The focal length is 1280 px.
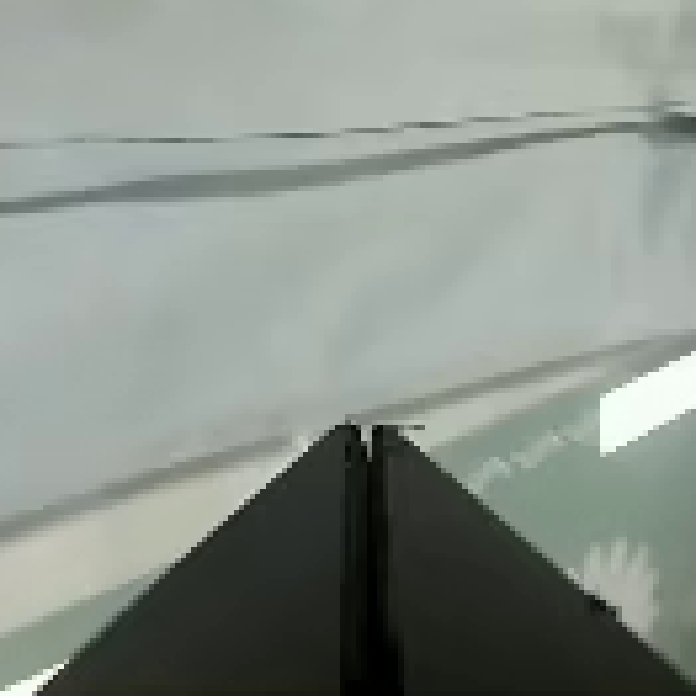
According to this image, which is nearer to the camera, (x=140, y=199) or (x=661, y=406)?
(x=140, y=199)

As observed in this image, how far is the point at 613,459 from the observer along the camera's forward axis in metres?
0.49

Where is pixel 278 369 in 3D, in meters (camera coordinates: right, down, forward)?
(-0.018, 0.006, 0.336)

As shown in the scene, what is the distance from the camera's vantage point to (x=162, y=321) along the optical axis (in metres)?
0.30

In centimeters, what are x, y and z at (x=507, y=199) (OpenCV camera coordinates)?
(5.0, -4.7, 40.1)

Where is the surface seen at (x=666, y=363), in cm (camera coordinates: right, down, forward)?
(12.8, 0.6, 51.0)

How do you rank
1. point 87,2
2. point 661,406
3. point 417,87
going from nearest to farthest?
point 87,2 < point 417,87 < point 661,406

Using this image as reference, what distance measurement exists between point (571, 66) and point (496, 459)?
0.13 meters

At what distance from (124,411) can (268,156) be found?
0.238 ft

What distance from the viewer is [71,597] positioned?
298mm

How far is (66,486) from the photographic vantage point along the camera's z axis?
0.29m

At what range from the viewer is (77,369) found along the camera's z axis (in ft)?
0.94

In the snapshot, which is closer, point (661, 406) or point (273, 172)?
point (273, 172)

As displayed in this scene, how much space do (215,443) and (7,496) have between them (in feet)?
0.20

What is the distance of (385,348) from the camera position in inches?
14.53

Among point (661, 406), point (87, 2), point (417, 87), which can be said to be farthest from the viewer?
point (661, 406)

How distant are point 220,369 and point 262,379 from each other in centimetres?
1.6

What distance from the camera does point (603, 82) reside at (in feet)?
1.40

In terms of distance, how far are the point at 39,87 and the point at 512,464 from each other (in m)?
0.23

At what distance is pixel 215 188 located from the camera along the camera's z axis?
306 millimetres

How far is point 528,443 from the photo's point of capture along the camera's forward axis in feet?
1.44

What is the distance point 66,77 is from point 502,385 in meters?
0.20

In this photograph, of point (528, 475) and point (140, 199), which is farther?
point (528, 475)
